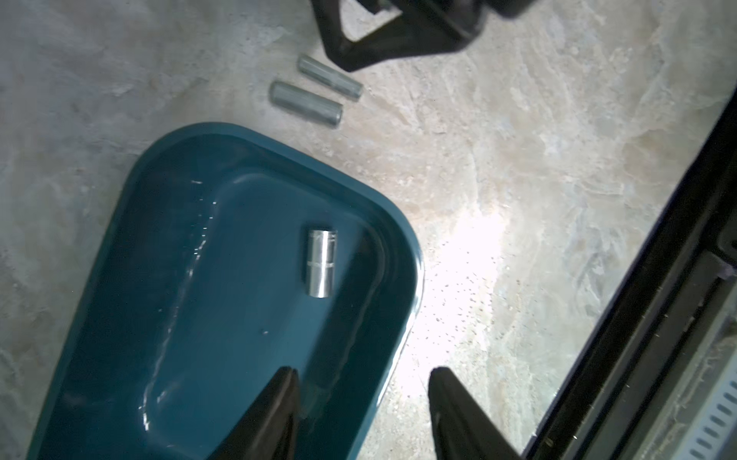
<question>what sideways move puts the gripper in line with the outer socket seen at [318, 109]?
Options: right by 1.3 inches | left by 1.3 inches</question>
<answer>left by 1.3 inches</answer>
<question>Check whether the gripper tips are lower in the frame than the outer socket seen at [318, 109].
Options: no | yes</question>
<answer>yes</answer>
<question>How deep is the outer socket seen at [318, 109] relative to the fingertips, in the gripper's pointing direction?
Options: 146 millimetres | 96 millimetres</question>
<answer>146 millimetres</answer>
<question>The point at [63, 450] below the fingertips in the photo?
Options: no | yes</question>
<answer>yes</answer>
